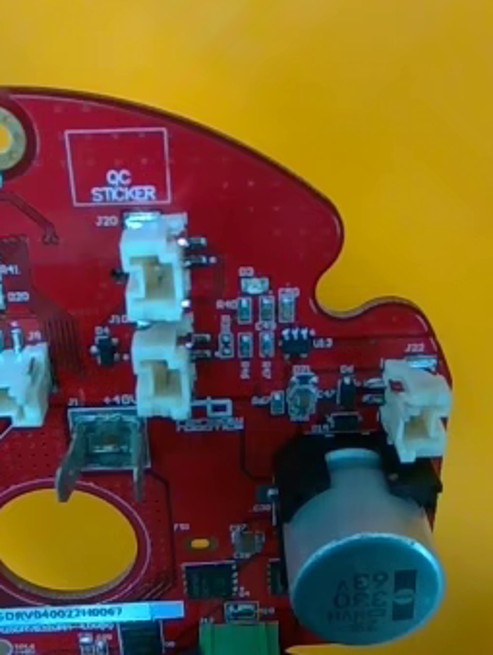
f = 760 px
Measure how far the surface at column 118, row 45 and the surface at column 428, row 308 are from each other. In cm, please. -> 7.6 centimeters
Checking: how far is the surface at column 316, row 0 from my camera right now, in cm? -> 13.2 centimeters
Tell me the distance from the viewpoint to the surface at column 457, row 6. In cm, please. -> 13.1 centimeters
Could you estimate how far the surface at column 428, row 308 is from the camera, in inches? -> 5.9 inches
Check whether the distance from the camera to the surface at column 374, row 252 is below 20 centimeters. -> Yes
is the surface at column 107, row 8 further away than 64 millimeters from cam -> Yes
